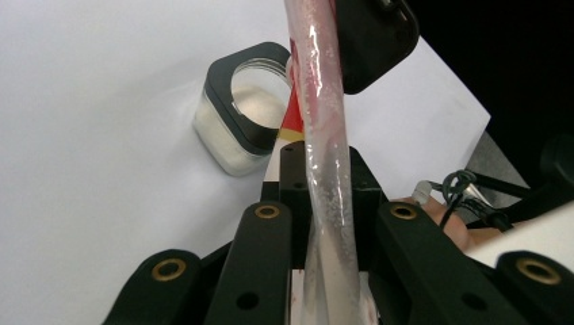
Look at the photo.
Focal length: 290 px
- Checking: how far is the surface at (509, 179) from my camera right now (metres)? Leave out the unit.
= 1.44
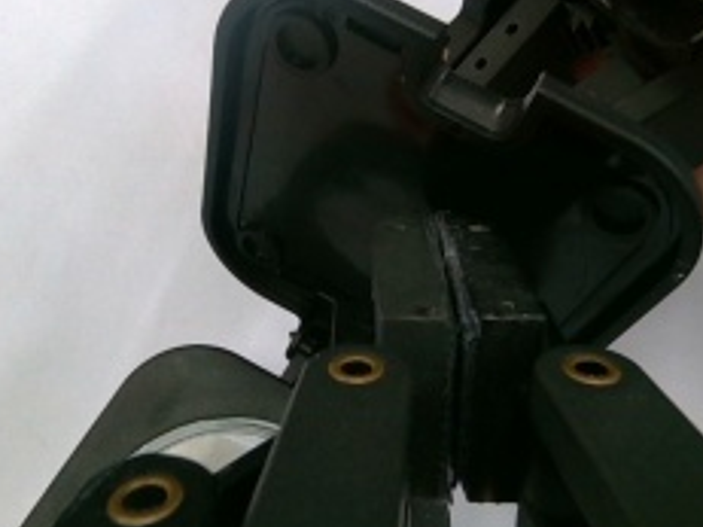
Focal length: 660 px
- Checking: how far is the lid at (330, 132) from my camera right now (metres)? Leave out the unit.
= 0.10
